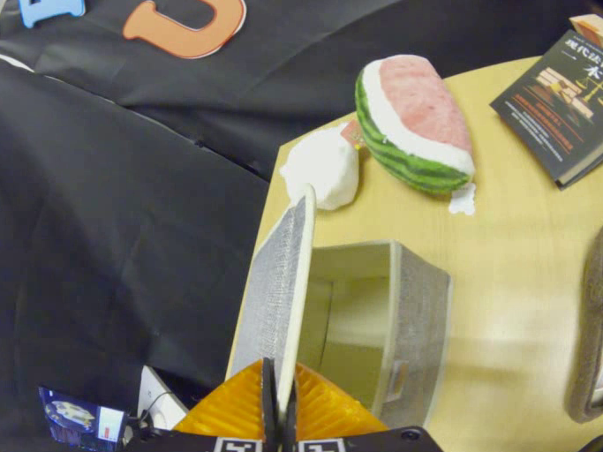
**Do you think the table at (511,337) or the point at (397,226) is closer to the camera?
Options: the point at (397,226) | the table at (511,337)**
the table at (511,337)

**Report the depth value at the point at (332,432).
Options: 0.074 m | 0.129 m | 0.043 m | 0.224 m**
0.074 m

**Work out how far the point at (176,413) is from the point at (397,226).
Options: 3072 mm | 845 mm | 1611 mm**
845 mm

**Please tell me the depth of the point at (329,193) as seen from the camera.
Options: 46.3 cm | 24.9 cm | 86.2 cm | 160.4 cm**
46.3 cm

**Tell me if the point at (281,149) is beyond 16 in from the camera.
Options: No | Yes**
Yes

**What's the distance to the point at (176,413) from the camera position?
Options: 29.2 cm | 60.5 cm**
60.5 cm

